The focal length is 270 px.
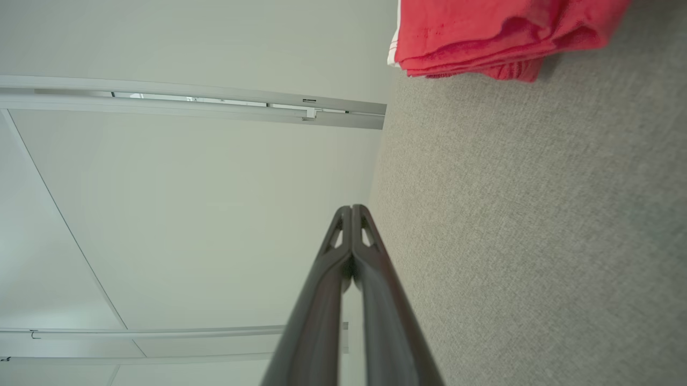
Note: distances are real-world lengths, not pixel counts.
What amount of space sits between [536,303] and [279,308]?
3.404 ft

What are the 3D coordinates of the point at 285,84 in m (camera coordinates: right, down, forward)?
(-0.134, -0.254, 0.627)

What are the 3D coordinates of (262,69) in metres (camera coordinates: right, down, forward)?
(-0.182, -0.281, 0.604)

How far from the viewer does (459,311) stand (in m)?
0.210

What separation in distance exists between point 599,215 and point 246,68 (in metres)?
0.657

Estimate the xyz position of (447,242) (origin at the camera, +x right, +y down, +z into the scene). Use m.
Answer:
(0.092, 0.044, 0.228)

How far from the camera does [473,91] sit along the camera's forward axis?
0.207m

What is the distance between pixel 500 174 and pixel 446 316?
0.131 meters

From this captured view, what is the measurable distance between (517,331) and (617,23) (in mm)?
163

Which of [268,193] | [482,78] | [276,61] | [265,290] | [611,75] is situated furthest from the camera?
[265,290]

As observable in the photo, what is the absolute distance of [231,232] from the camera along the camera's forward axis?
0.828 meters

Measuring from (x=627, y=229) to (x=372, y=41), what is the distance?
61.8cm

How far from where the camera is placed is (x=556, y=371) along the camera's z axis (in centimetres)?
13.4

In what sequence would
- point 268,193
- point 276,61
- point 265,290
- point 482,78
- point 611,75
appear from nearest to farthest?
point 611,75 → point 482,78 → point 276,61 → point 268,193 → point 265,290

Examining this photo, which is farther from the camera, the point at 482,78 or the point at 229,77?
the point at 229,77

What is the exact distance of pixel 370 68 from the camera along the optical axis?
0.636m

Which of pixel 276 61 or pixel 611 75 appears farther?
pixel 276 61

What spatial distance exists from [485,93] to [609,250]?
0.419ft

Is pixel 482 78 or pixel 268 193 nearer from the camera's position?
pixel 482 78

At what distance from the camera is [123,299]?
92.1cm

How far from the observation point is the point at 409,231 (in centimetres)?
30.6

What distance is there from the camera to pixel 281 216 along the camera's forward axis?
0.822m

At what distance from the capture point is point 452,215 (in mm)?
224
